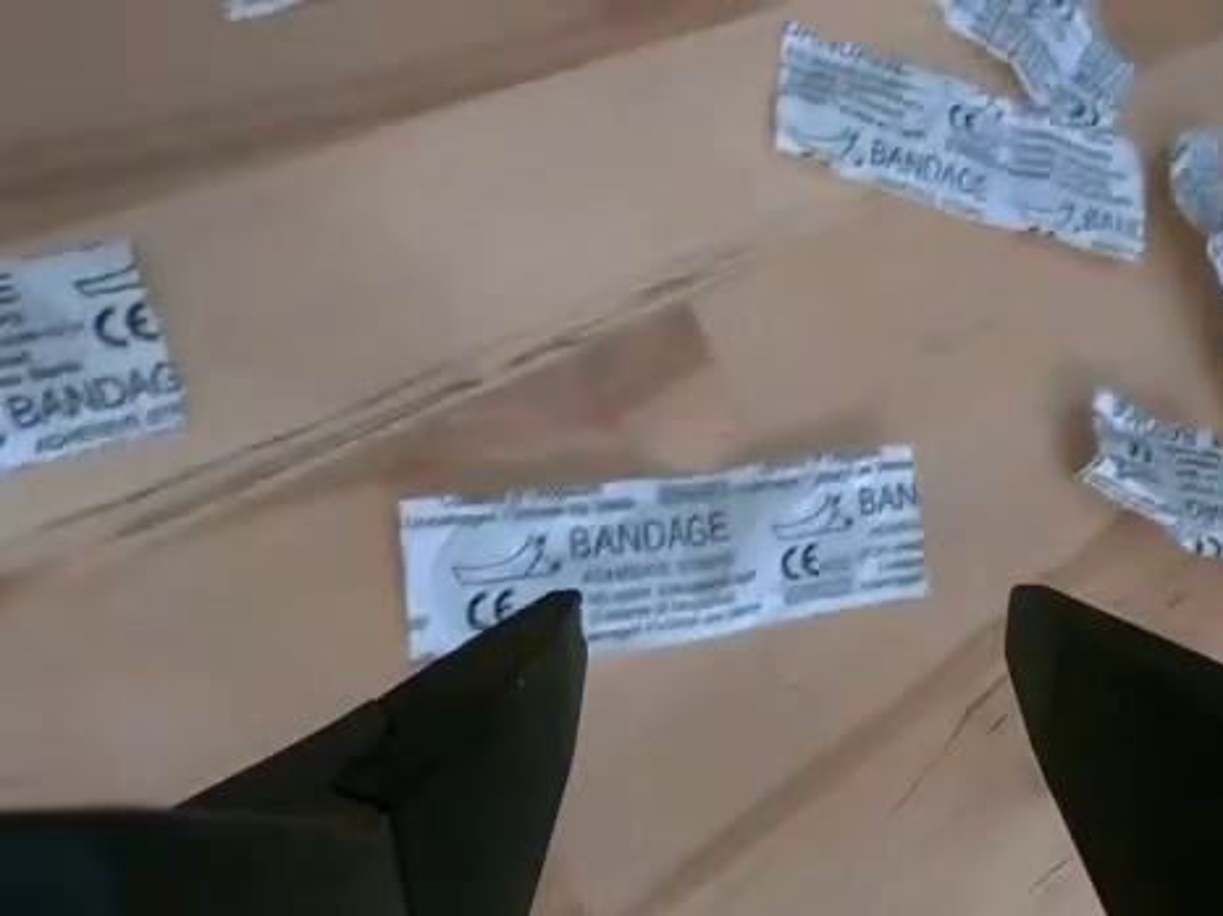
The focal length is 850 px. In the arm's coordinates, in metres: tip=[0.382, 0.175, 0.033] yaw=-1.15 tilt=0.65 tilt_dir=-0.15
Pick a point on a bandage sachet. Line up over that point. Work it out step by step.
Bandage sachet: pixel (660, 549)
Spot straight below the gripper: (712, 617)
Error right in the image ≈ -0.009 m
Error up in the image ≈ 0.011 m
Image right, in the arm's axes = (cos(yaw), sin(yaw)) = (cos(-1.15), sin(-1.15)) = (0.408, -0.913)
Image up, in the arm's axes = (-sin(yaw), cos(yaw)) = (0.913, 0.408)
Move = error right × image right + error up × image up = -0.009 × (0.408, -0.913) + 0.011 × (0.913, 0.408) = (0.006, 0.013) m
Target = tip + move = (0.382, 0.175) + (0.006, 0.013) = (0.388, 0.188) m
Distance to move = √(0.006² + 0.013²) = 0.014 m
Already lined up (within 0.02 m)? 0.014 < 0.02, so yes
